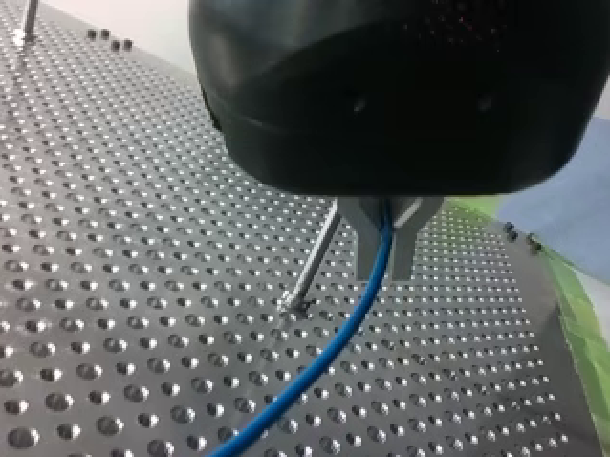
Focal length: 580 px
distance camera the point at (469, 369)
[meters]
Roughly 0.35 m from the viewpoint.
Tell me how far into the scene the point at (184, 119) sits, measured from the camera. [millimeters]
About 553 mm.
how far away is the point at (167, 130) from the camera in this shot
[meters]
It's about 0.51 m away.
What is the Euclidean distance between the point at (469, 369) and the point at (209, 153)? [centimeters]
28 cm or so.
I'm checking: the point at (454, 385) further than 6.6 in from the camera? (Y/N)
Y
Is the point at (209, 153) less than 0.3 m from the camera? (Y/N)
N
